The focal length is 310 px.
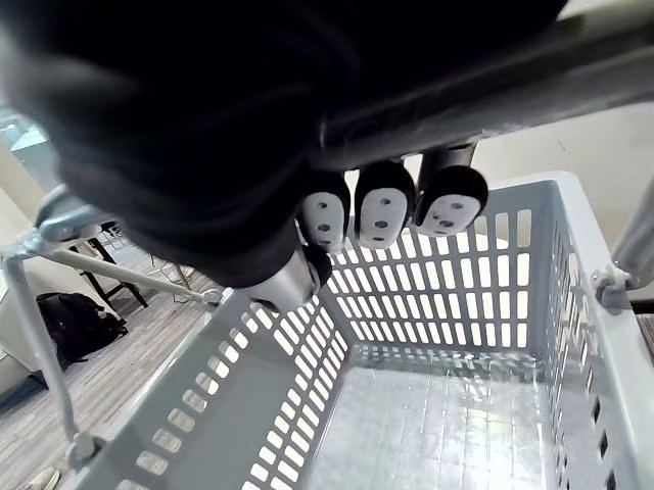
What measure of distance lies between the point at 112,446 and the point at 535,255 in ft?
1.078

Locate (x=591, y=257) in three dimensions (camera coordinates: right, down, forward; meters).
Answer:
(0.135, 0.001, 0.153)

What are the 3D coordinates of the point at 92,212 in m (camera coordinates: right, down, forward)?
(-0.135, -0.026, 0.182)

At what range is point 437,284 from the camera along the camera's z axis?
11.52 inches

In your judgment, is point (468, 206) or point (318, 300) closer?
point (468, 206)

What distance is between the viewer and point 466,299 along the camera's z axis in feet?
0.974

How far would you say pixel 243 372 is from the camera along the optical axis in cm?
27.8

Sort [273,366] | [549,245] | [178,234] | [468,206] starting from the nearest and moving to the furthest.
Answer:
1. [178,234]
2. [468,206]
3. [549,245]
4. [273,366]

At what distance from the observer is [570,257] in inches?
6.90

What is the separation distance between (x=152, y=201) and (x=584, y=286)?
0.190 meters

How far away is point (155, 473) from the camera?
8.39 inches

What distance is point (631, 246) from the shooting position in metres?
0.126

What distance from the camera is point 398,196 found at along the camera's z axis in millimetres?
89

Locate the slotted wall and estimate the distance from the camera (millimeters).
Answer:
(429, 295), 305 millimeters

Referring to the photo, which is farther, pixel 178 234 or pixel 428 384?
pixel 428 384

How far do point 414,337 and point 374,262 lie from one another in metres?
0.116

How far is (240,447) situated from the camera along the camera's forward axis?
0.268 meters

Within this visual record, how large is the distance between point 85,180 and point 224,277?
38 mm
